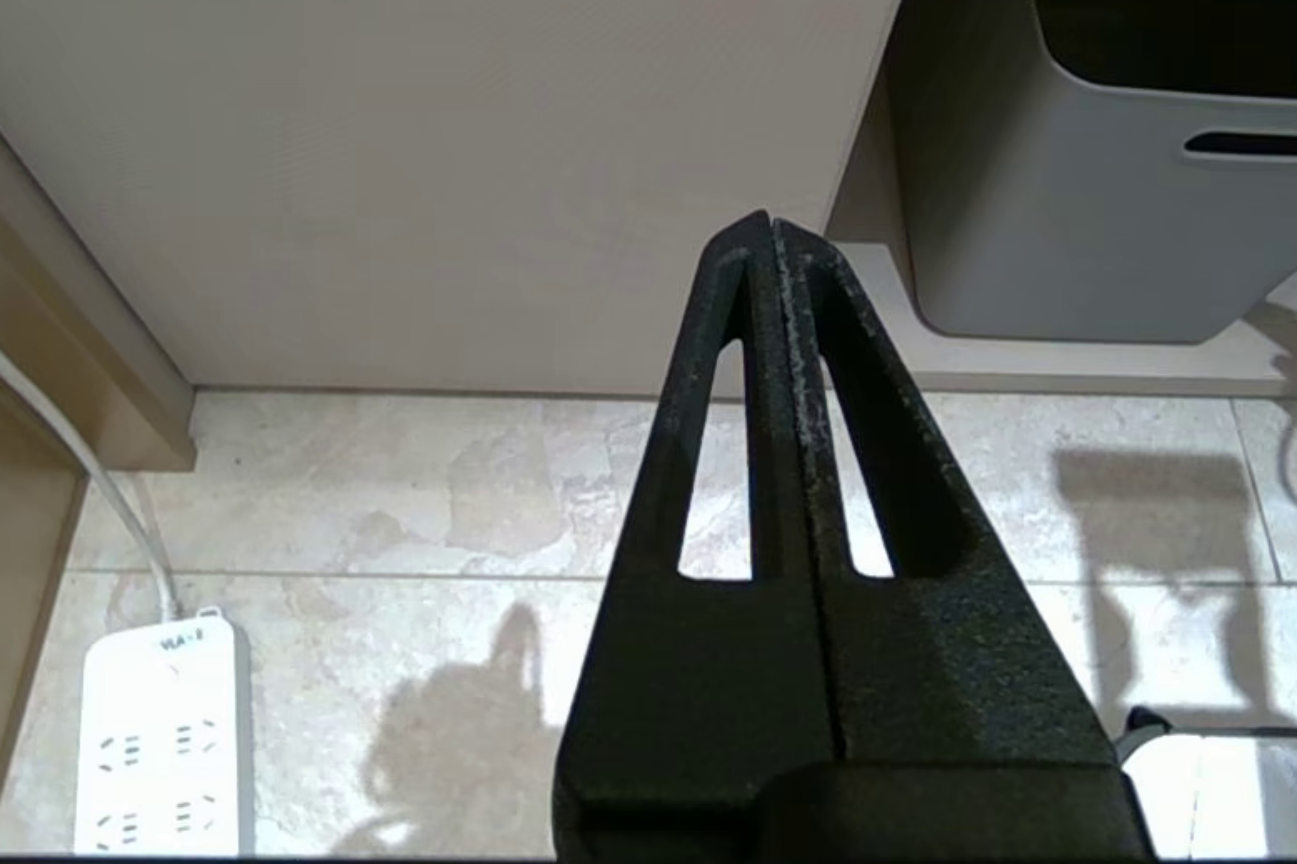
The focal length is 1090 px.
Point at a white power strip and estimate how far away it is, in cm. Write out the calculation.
Pixel: (162, 736)
Edge pixels: (80, 732), (244, 732)
Size in the image = 244 - 80 = 164 px
Real size: about 10.3 cm
Distance = focal length * real size / size in the image = 1090 * 10.3 / 164 = 68.5 cm
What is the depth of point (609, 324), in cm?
71.3
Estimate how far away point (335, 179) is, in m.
0.56
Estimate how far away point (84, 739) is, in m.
0.68
